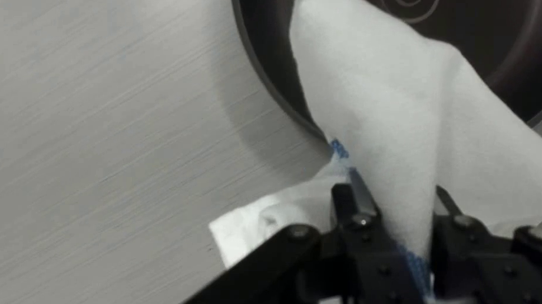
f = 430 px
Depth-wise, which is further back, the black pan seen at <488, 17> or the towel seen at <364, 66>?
the black pan
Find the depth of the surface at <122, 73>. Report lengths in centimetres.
42.2 cm
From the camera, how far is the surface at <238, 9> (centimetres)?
34.8 cm
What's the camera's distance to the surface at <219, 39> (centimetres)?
40.9 cm
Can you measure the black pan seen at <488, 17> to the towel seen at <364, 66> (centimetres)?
30.1 cm
